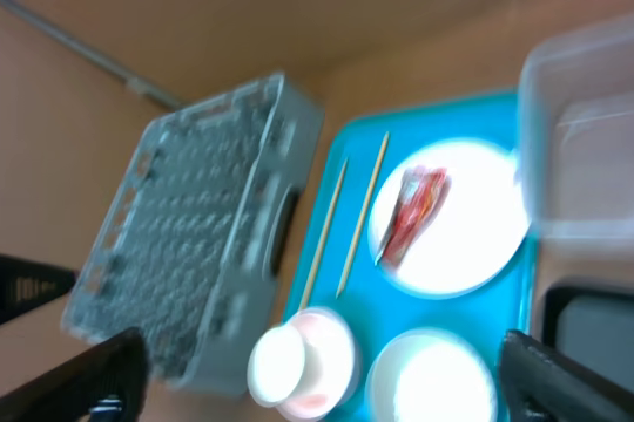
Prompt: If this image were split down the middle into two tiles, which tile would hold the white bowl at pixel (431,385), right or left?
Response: right

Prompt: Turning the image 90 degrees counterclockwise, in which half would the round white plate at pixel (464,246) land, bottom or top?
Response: top

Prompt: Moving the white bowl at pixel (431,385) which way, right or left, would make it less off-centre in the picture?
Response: left

